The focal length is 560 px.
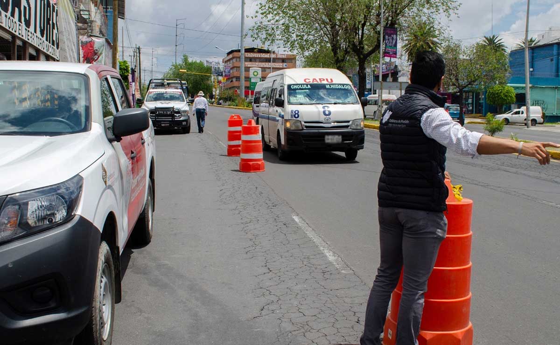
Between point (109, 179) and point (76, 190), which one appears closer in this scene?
point (76, 190)

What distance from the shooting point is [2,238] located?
8.78ft

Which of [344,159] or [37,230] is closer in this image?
[37,230]

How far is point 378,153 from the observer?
17.2 meters

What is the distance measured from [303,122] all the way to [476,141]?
1058cm

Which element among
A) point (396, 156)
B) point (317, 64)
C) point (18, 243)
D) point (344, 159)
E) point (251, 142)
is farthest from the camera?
point (317, 64)

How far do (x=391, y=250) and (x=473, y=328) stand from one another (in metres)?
1.20

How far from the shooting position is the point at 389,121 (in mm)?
3389

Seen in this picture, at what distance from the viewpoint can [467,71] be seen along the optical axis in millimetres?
59312

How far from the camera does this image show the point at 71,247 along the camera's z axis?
2830 mm

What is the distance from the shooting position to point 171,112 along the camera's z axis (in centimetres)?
2339

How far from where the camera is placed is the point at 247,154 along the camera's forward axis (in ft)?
40.9

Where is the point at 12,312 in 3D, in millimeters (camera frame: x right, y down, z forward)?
(-1279, 671, 2682)

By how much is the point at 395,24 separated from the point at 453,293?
1486 inches

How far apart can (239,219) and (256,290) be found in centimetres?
294

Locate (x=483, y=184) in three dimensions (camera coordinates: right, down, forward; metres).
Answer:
(4.05, 0.24, 11.16)

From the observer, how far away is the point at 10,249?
266 centimetres

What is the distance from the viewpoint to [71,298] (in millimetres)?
2844

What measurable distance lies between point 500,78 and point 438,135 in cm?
5800

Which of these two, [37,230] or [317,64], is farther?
[317,64]

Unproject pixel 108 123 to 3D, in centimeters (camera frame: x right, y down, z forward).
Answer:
(-136, -39, 445)

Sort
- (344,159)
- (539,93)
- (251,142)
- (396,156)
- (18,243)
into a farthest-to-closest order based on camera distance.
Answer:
(539,93) → (344,159) → (251,142) → (396,156) → (18,243)

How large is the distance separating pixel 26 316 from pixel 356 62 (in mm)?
40950
